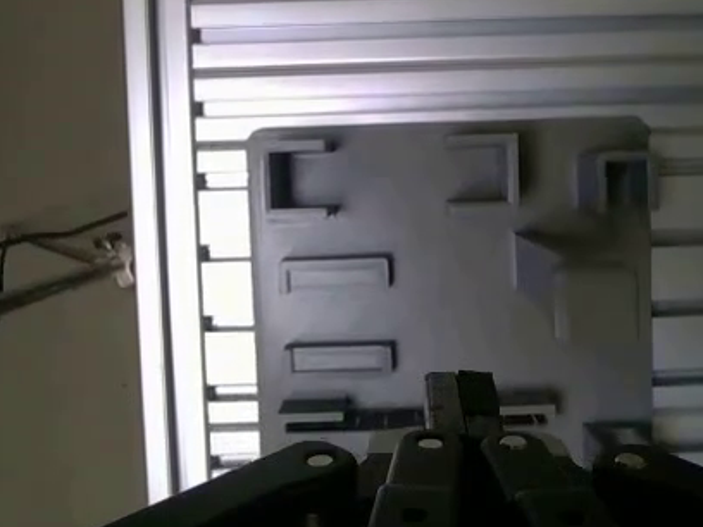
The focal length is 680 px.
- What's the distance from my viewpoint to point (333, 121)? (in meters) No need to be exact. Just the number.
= 0.37
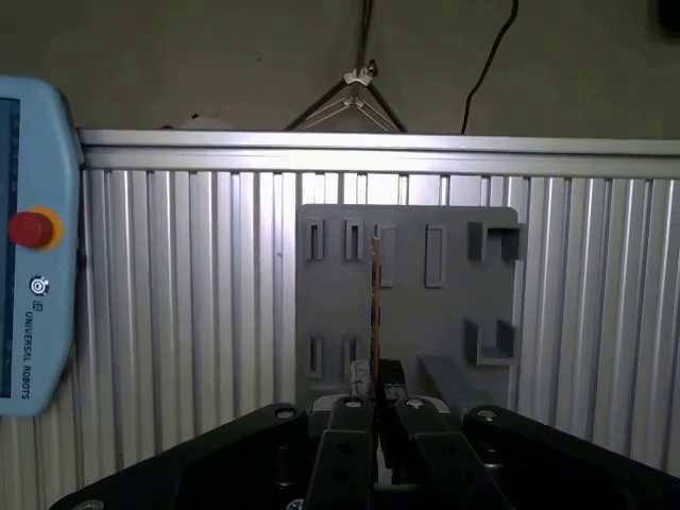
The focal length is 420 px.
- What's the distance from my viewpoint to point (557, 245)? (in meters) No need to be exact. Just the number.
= 0.40
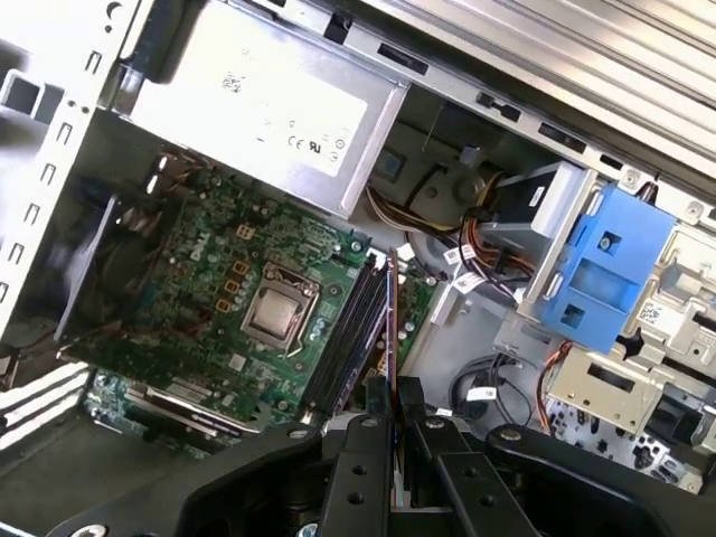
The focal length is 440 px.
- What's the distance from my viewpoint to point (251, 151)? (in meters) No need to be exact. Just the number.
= 0.24
